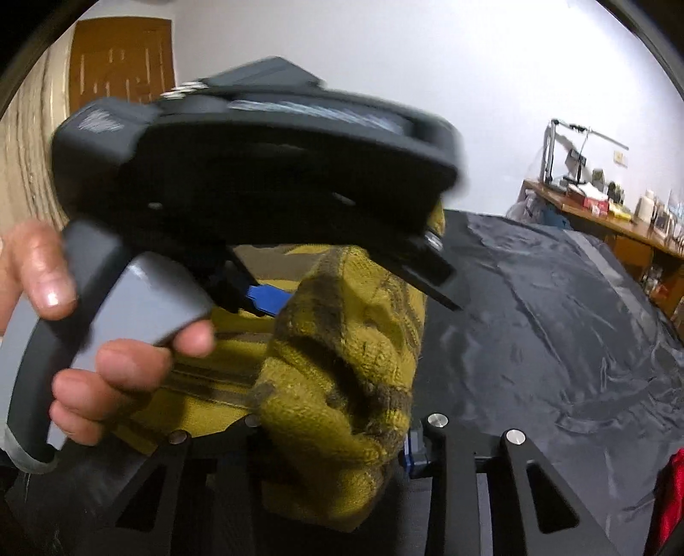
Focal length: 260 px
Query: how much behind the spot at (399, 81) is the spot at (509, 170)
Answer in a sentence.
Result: From the viewpoint, the spot at (509, 170) is farther than the spot at (399, 81) by approximately 217 millimeters.
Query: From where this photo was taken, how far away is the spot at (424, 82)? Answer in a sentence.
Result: The camera sees the spot at (424, 82) at a depth of 1059 millimeters.
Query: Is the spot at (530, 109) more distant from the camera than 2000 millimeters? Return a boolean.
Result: False
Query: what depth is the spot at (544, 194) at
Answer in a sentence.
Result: The distance between the lens and the spot at (544, 194) is 1059 millimeters.
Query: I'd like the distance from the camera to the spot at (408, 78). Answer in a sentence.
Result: The range from the camera to the spot at (408, 78) is 1061 millimeters.
